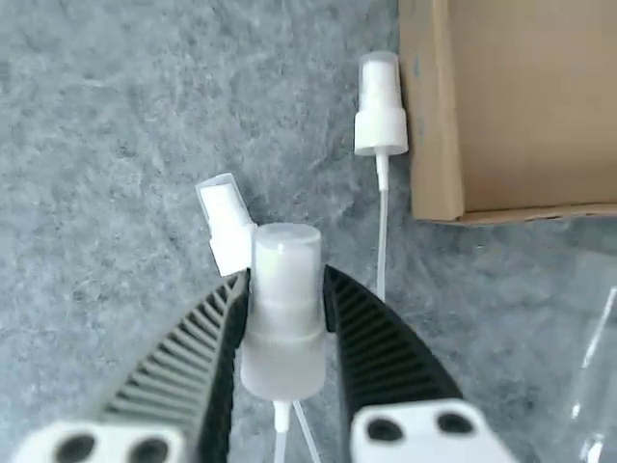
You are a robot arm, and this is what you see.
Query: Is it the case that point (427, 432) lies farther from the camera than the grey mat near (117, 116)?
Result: no
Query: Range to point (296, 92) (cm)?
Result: 23.7 cm, roughly.
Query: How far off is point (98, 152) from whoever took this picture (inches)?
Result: 9.2 in.
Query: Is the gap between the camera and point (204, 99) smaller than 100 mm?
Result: no
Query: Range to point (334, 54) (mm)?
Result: Roughly 239 mm from the viewpoint.
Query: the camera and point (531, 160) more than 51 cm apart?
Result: no
